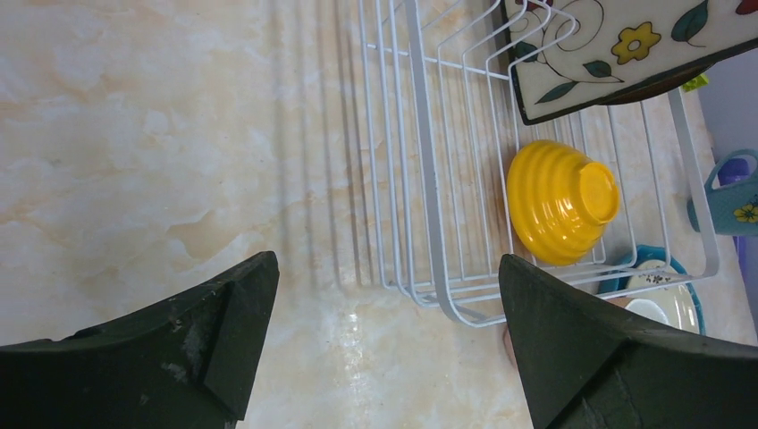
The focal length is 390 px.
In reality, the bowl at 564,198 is 0.098 meters wide.
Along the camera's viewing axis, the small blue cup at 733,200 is 0.511 meters out.
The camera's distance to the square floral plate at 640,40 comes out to 0.311 meters.
